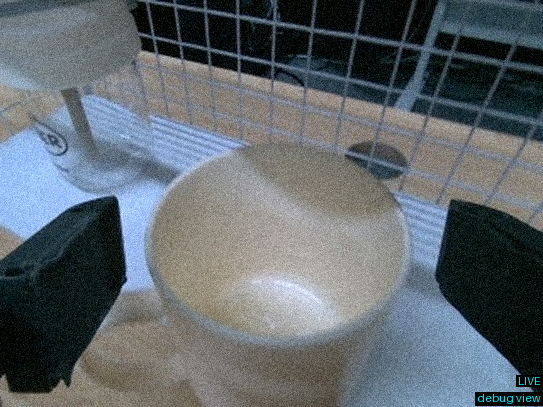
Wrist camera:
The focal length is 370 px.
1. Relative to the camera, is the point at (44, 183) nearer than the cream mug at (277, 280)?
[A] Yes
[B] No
B
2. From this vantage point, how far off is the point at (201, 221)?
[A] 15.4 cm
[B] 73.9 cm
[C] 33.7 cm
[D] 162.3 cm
A
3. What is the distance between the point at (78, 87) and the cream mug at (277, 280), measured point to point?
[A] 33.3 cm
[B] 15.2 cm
B
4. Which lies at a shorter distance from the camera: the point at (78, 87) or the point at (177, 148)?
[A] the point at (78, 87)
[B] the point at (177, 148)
A
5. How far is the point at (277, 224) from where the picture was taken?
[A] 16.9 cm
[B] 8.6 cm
A
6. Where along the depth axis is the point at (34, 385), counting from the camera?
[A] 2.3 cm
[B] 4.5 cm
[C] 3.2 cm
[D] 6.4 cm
D
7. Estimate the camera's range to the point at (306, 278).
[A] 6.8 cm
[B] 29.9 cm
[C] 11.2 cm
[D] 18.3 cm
D
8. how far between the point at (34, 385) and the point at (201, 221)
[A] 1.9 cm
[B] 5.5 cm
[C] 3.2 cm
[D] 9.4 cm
D
